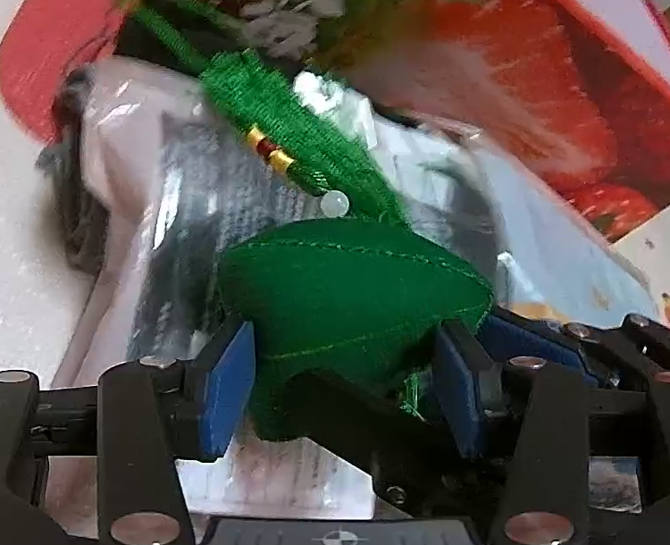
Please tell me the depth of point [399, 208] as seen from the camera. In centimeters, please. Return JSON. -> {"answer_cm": 20.3}
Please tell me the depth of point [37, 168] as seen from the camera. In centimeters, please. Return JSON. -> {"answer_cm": 20.5}
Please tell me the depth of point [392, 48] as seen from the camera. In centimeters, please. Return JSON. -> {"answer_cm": 26.4}
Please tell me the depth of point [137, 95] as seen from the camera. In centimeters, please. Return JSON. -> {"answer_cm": 17.7}
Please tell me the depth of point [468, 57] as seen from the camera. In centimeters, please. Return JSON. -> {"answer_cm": 26.6}
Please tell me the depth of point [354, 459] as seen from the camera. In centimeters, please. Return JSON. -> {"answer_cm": 13.4}
